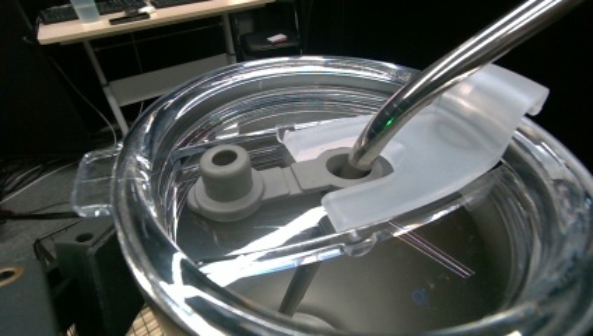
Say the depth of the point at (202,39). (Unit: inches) 74 inches
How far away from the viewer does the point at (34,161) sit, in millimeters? 1723 millimeters
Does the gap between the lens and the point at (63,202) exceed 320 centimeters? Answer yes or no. no
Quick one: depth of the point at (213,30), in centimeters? 189 centimeters
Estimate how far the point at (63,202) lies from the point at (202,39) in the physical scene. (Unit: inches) 47 inches
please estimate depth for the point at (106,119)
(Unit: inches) 72 inches
